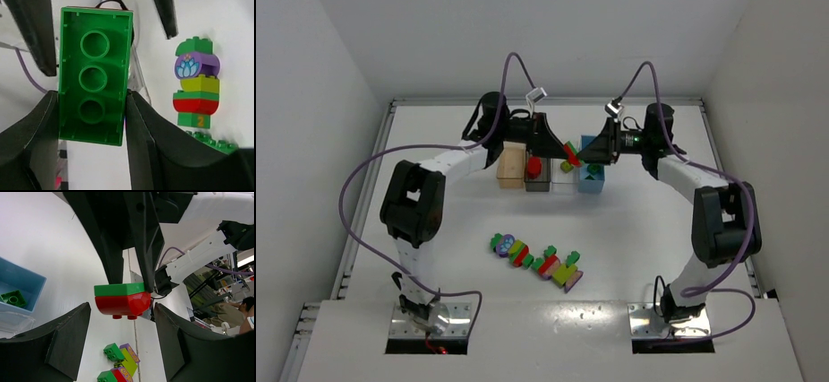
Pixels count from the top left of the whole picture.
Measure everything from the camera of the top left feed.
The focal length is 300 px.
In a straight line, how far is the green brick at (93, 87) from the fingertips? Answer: 1.1 centimeters
